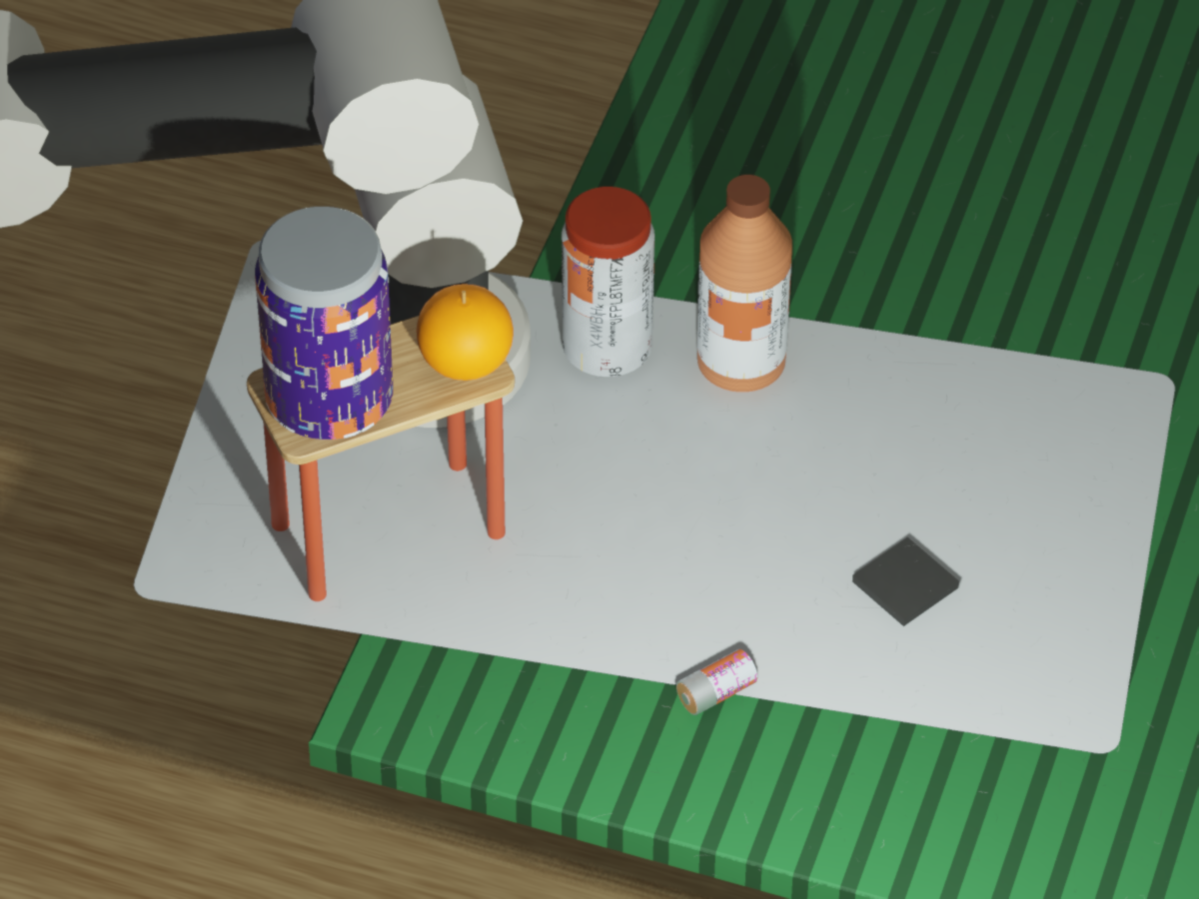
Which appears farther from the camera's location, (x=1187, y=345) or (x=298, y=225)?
(x=1187, y=345)

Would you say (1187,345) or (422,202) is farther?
(1187,345)

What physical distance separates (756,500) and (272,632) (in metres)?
0.893

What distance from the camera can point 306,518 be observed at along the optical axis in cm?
298.7

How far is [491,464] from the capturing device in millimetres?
3030

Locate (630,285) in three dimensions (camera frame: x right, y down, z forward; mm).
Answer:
(22, -116, 3114)

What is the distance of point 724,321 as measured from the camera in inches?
123.14

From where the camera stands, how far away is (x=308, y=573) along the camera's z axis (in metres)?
3.034

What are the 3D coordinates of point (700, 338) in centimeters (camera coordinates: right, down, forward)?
(7.3, -8.0, 316.8)

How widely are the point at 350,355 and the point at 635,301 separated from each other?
0.321 meters

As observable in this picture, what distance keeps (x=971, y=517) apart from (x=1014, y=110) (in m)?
0.409

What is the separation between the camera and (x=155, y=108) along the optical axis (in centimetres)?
298.1

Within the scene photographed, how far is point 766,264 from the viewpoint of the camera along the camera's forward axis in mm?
3087

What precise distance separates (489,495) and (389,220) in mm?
209

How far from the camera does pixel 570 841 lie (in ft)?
12.325

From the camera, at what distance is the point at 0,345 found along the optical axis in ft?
13.528

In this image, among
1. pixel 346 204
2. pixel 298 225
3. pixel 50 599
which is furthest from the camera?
pixel 346 204
